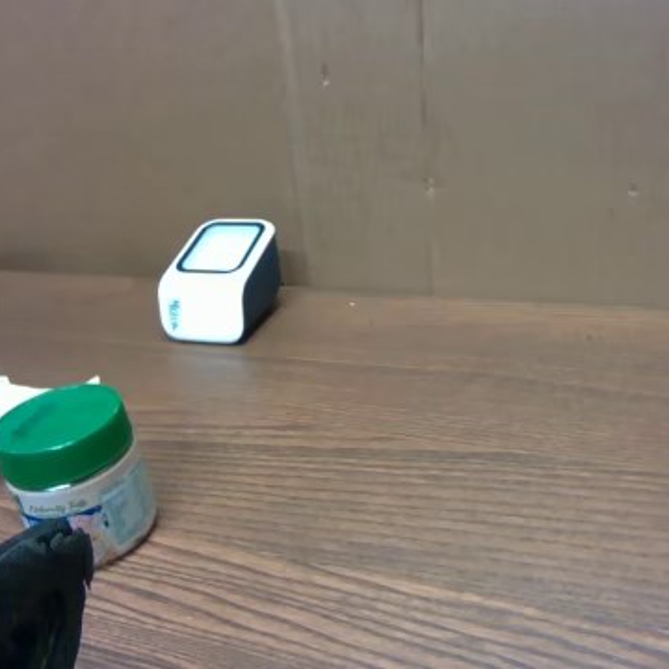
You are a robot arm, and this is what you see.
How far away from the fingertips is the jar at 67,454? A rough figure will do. Something like 26 centimetres.
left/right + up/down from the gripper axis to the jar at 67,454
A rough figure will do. The gripper should go 17 centimetres left and 11 centimetres down.
